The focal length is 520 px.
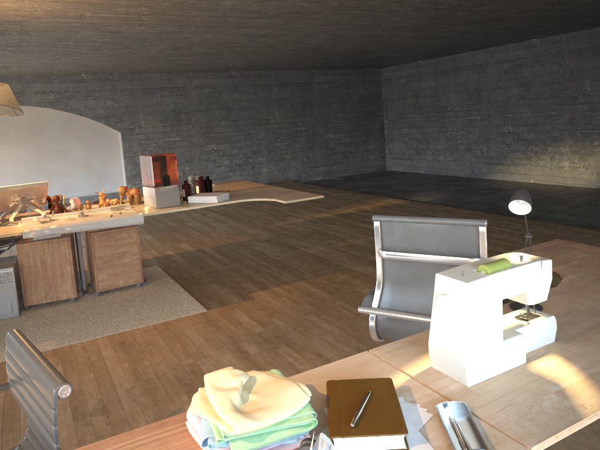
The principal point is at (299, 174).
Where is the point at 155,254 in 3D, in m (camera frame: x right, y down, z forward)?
(-1.63, 0.90, 5.85)

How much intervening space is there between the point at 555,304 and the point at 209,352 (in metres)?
2.18

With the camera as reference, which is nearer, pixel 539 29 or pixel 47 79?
pixel 539 29

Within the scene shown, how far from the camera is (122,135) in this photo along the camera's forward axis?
33.5 ft

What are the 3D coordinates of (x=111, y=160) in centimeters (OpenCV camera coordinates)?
(-381, -29, 1045)

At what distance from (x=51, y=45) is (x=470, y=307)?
6.44 metres

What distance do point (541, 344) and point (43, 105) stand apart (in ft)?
32.3

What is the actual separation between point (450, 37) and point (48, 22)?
5847mm

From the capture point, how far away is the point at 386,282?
210 centimetres

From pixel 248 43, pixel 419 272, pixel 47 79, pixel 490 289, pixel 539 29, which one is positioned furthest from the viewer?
pixel 47 79

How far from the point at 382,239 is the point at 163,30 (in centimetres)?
467

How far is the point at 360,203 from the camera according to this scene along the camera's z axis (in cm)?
823

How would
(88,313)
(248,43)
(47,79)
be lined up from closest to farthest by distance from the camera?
(88,313) → (248,43) → (47,79)

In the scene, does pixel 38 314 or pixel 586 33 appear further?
pixel 586 33

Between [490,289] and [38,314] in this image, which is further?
[38,314]

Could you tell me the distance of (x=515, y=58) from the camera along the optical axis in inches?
379

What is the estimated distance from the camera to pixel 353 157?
508 inches

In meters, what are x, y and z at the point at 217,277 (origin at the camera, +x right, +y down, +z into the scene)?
(-0.77, 0.96, 4.82)

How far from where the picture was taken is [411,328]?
2.02 meters

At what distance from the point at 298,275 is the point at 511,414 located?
3.60 metres

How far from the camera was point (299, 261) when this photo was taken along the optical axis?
5.15 meters

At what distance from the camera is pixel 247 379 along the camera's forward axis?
117 centimetres

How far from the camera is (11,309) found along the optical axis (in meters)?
4.10
